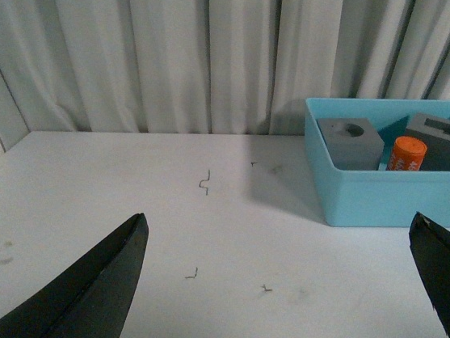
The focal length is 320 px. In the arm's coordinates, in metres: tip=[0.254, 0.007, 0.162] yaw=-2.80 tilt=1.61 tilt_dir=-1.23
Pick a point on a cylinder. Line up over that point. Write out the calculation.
Cylinder: at (406, 154)
Where the gripper would land: below the image
Error right in the image: about 0.240 m
Error up in the image: about 0.331 m
Image right, in the arm's axes = (cos(yaw), sin(yaw)) = (cos(-2.80), sin(-2.80)) = (-0.942, -0.335)
Image up, in the arm's axes = (-sin(yaw), cos(yaw)) = (0.335, -0.942)
Move = error right * image right + error up * image up = 0.240 * (-0.942, -0.335) + 0.331 * (0.335, -0.942) = (-0.115, -0.392) m
Goal = tip + move = (0.254, 0.007) + (-0.115, -0.392) = (0.139, -0.385) m
Distance to move = sqrt((-0.115)^2 + (-0.392)^2) = 0.409 m
Lined up already (within 0.02 m)? 0.409 >= 0.02, so no
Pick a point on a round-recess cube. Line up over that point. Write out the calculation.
Round-recess cube: at (350, 142)
Where the gripper would land: below the image
Error right in the image: about 0.164 m
Error up in the image: about 0.361 m
Image right, in the arm's axes = (cos(yaw), sin(yaw)) = (cos(-2.80), sin(-2.80)) = (-0.942, -0.335)
Image up, in the arm's axes = (-sin(yaw), cos(yaw)) = (0.335, -0.942)
Move = error right * image right + error up * image up = 0.164 * (-0.942, -0.335) + 0.361 * (0.335, -0.942) = (-0.034, -0.395) m
Goal = tip + move = (0.254, 0.007) + (-0.034, -0.395) = (0.220, -0.388) m
Distance to move = sqrt((-0.034)^2 + (-0.395)^2) = 0.396 m
Lined up already (within 0.02 m)? 0.396 >= 0.02, so no
